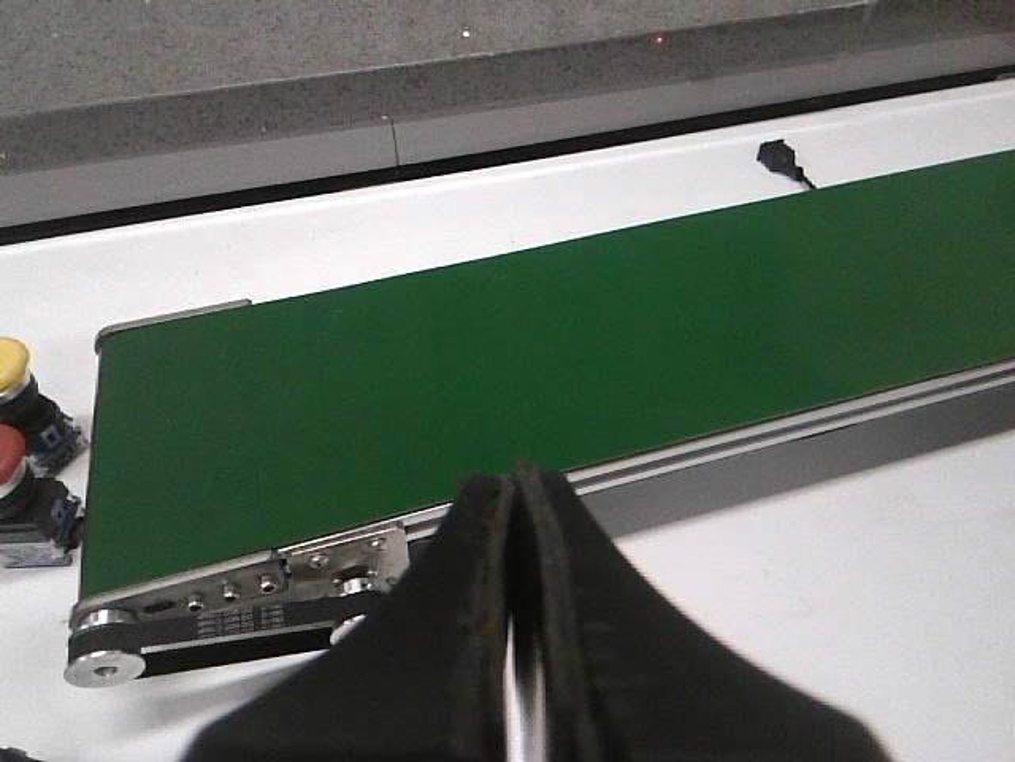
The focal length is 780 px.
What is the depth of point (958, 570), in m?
0.396
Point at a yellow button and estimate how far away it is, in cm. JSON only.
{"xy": [16, 356], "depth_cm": 39.3}
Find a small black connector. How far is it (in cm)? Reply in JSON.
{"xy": [777, 154], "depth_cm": 62.1}
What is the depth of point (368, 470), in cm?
35.1
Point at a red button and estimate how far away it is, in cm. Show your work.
Location: (11, 443)
Opposite edges: (12, 429), (12, 477)
Apparent size = 477 − 429 = 48 px
Actual size ≈ 2.3 cm
Distance from the camera = focal length × actual size ÷ apparent size = 780 × 2.3 ÷ 48 = 37.4 cm
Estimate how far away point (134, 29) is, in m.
0.574
